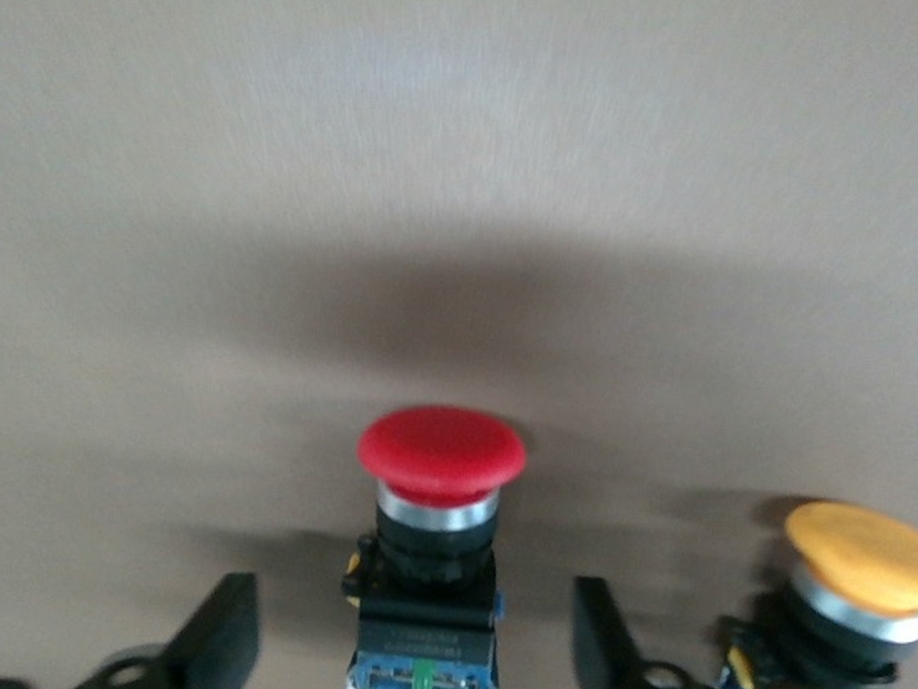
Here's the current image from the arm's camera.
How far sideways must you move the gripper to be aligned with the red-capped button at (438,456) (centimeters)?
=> right 0.5 centimetres
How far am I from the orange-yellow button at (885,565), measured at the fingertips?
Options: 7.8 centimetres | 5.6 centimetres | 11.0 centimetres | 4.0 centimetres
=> 11.0 centimetres
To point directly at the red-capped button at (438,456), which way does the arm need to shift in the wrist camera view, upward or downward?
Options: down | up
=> up
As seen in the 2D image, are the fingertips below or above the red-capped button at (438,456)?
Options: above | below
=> below
